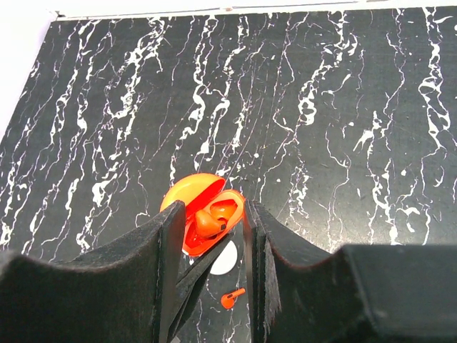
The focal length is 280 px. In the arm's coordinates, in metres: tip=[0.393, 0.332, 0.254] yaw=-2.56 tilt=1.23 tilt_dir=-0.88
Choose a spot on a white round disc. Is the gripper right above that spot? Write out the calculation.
White round disc: pixel (224, 264)
Where the gripper would land: (225, 213)
Gap right in the picture ≈ -0.061 m
Gap up in the picture ≈ -0.025 m
Picture right, in the arm's axes = (cos(yaw), sin(yaw)) = (cos(-2.56), sin(-2.56)) = (-0.836, -0.549)
Picture up, in the arm's axes = (-sin(yaw), cos(yaw)) = (0.549, -0.836)
Move = gap right · picture right + gap up · picture up = -0.061 · (-0.836, -0.549) + (-0.025) · (0.549, -0.836) = (0.037, 0.054) m
Goal = tip + move = (0.393, 0.332) + (0.037, 0.054) = (0.430, 0.386) m
Length of the move = √(0.037² + 0.054²) = 0.065 m
Lined up (within 0.02 m)? 0.065 ≥ 0.02, so no
